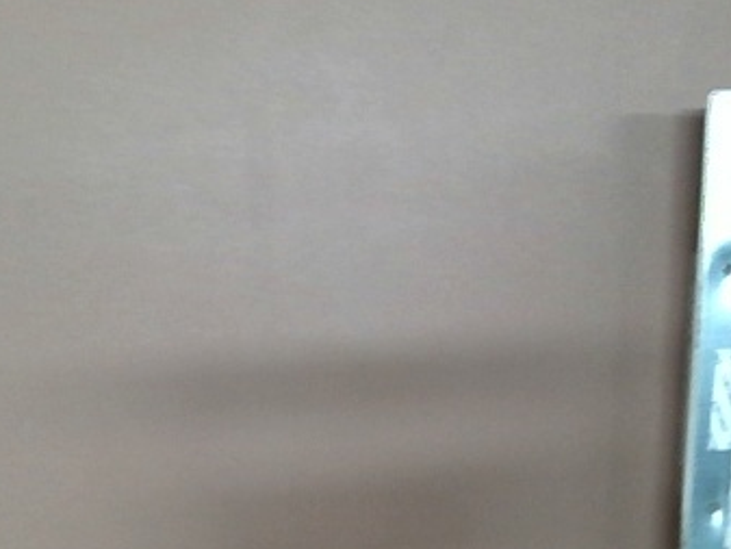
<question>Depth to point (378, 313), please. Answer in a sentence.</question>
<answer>Point (378, 313) lies at roughly 44.8 centimetres from the camera.</answer>
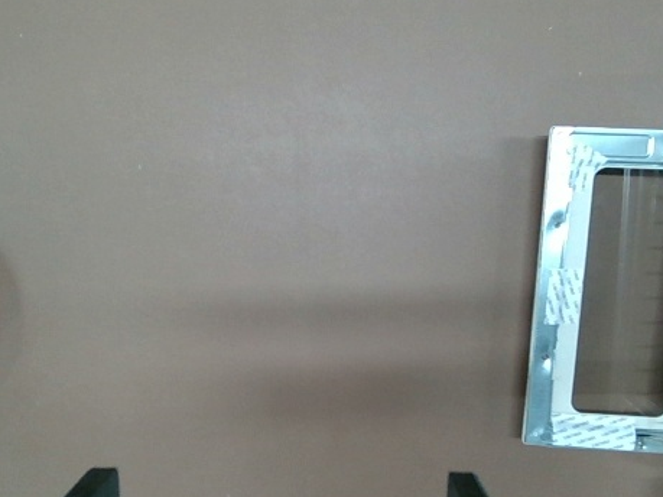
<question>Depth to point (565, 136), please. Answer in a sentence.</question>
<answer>Point (565, 136) lies at roughly 48.8 centimetres from the camera.</answer>
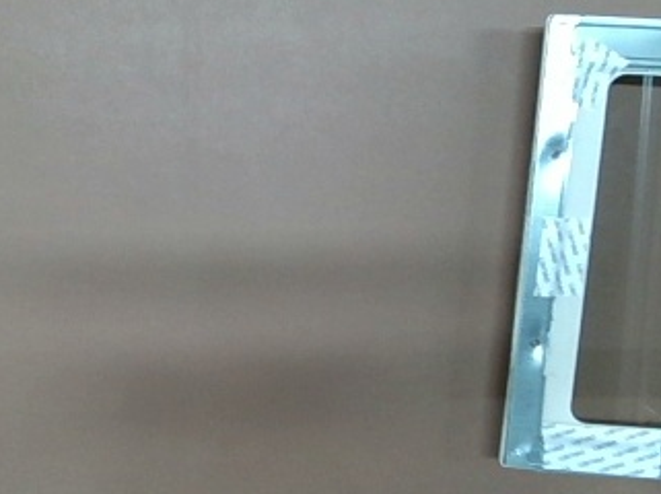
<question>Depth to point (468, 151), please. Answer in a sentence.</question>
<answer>Point (468, 151) lies at roughly 54.6 centimetres from the camera.</answer>
